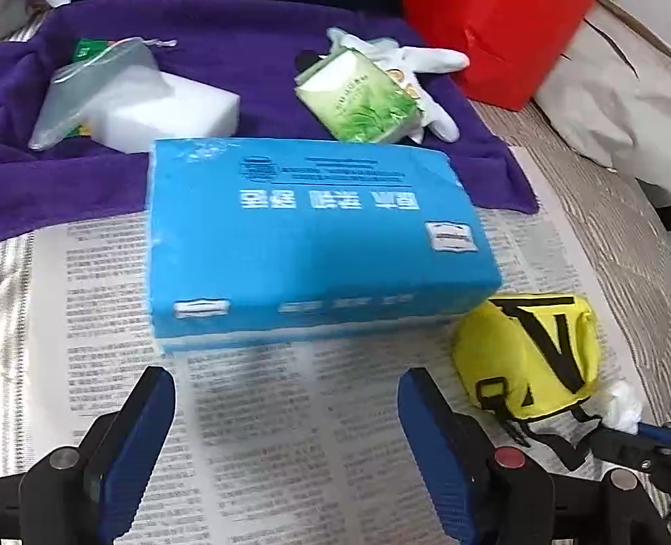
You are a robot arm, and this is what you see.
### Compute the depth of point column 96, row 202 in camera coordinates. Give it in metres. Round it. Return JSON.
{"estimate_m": 0.20}

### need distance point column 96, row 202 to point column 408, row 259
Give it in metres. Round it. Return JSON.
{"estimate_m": 0.16}

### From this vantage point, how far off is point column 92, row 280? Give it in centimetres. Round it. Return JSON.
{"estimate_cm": 19}

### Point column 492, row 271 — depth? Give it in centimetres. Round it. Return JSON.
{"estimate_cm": 19}

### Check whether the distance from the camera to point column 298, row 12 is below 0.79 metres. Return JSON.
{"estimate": true}

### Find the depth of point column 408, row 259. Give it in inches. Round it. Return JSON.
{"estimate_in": 7}

